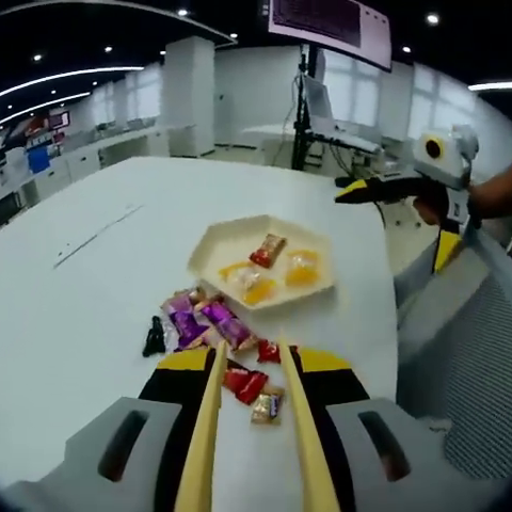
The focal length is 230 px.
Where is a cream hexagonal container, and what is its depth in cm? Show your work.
Pixel: (211, 248)
Edges: (194, 272), (330, 251)
Apparent span = sqrt((330 - 194)**2 + (272 - 251)**2) = 138 px
Real span ~ 20.6 cm
Depth = focal length * real span / apparent span = 230 * 20.6 / 138 = 34.3 cm
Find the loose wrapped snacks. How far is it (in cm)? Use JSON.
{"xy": [227, 324], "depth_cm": 23.6}
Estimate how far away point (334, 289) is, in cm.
30.8
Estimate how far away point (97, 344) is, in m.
0.215
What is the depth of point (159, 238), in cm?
40.4
